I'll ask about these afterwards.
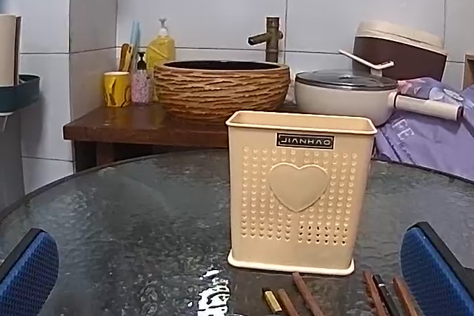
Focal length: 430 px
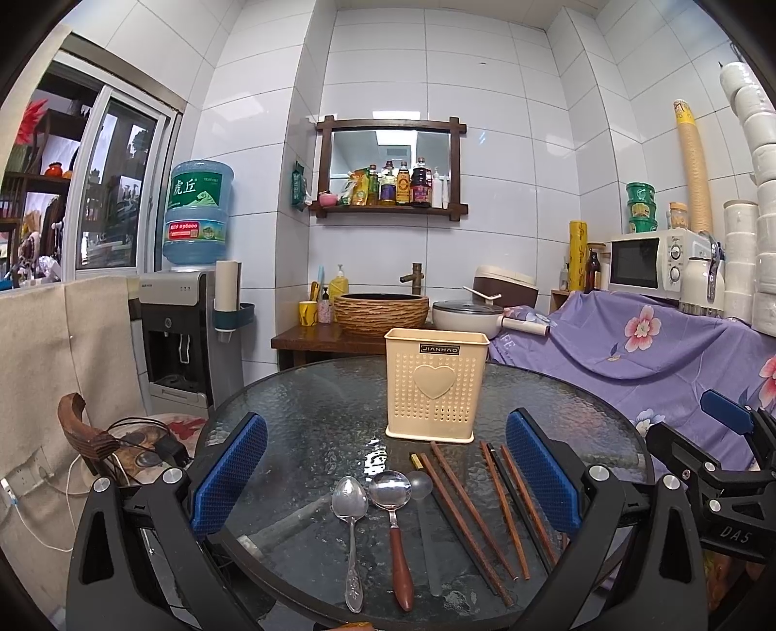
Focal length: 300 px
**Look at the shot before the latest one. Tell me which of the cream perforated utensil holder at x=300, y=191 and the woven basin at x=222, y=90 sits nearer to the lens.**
cream perforated utensil holder

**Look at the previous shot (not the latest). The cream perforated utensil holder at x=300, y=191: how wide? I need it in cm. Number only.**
12.9

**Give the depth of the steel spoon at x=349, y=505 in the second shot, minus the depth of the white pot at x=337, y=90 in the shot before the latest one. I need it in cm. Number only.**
-75.9

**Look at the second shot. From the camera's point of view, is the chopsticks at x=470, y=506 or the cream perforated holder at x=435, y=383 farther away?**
cream perforated holder

